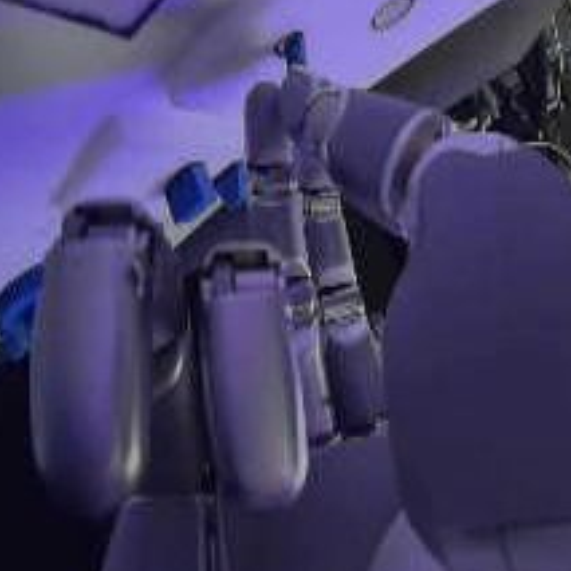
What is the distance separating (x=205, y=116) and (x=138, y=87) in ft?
0.143

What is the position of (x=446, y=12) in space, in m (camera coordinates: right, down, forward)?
(0.089, -0.130, 0.171)

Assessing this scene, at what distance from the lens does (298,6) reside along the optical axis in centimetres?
10.8

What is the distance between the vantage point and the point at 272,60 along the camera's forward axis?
134 millimetres

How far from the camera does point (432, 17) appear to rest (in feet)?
0.552

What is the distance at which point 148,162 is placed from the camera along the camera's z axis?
0.507ft

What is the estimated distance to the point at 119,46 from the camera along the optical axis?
0.090 meters

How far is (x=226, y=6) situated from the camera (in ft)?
0.313

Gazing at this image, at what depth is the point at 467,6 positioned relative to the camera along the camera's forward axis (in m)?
0.177

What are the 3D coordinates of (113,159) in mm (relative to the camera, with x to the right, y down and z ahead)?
(-71, -37, 139)

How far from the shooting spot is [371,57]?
0.183 meters

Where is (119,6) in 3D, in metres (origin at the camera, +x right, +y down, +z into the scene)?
(-0.033, -0.038, 0.057)

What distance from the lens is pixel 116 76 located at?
0.328 ft
